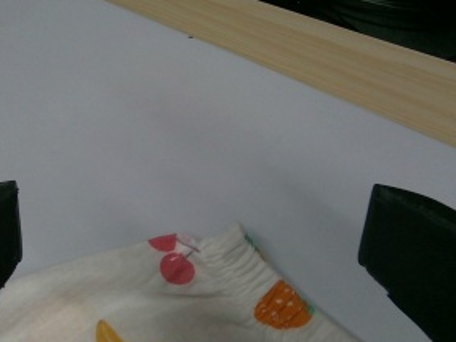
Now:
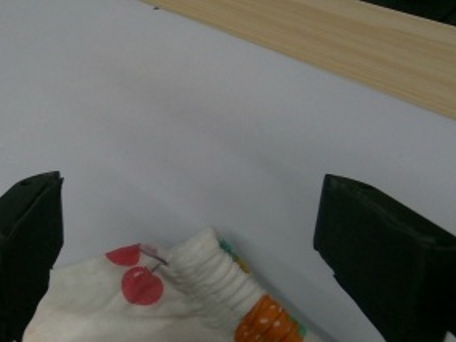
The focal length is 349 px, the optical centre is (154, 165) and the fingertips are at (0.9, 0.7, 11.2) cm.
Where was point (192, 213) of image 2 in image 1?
[209, 215]
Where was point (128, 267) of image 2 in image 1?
[166, 253]
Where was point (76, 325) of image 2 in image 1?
[119, 298]
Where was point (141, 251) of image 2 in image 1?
[177, 240]
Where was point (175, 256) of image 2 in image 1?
[206, 244]
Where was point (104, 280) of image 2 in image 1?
[146, 262]
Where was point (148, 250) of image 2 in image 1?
[183, 239]
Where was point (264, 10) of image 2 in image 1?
[286, 42]
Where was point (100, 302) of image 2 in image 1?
[141, 280]
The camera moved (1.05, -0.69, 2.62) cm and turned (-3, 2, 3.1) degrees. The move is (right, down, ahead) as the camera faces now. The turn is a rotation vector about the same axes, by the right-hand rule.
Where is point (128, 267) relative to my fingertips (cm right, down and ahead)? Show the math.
Same point in image 1: (166, 253)
Lens distortion: small
Corrected for the turn = (166, 253) rotated by (3, -2, -3.1) degrees = (158, 233)
Disparity in y = 233 - 267 = -34 px
Pixels from centre = 233 - 165 = 68 px
Depth = (focal length × move down - pixels from centre × move ahead) / disparity = (349 × (-0.69) - 68 × 2.62) / (-34) = (-240.81 - 178.16) / (-34) = -418.97 / (-34) = 12.3 cm
Right of the camera = (x - centre x) × depth / focal length = (128 - 154) × 12.3 / 349 = -0.9 cm
Down from the camera = (y - centre y) × depth / focal length = (267 - 165) × 12.3 / 349 = 3.6 cm
Offset = (right, down, depth) - fingertips = (-0.9, 3.6, 12.3) - (0.9, 0.7, 11.2) = (-1.8, 2.9, 1.1) cm
Between the fingers? no
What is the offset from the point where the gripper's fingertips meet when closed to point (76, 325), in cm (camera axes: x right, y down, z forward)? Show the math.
Same point in image 1: (119, 298)
Lens distortion: small
Corrected for the turn = (119, 298) rotated by (3, -2, -3.1) degrees = (114, 280)
Disparity in y = 280 - 325 = -45 px
Pixels from centre = 280 - 165 = 115 px
Depth = (focal length × move down - pixels from centre × move ahead) / disparity = (349 × (-0.69) - 115 × 2.62) / (-45) = (-240.81 - 301.3) / (-45) = -542.11 / (-45) = 12.0 cm
Right of the camera = (x - centre x) × depth / focal length = (76 - 154) × 12.0 / 349 = -2.7 cm
Down from the camera = (y - centre y) × depth / focal length = (325 - 165) × 12.0 / 349 = 5.5 cm
Offset = (right, down, depth) - fingertips = (-2.7, 5.5, 12.0) - (0.9, 0.7, 11.2) = (-3.6, 4.8, 0.8) cm
Between the fingers? no
